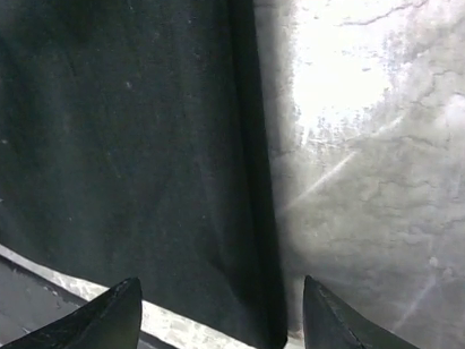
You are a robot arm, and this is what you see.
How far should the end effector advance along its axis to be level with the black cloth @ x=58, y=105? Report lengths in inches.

3.2

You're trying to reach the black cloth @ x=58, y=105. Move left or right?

left

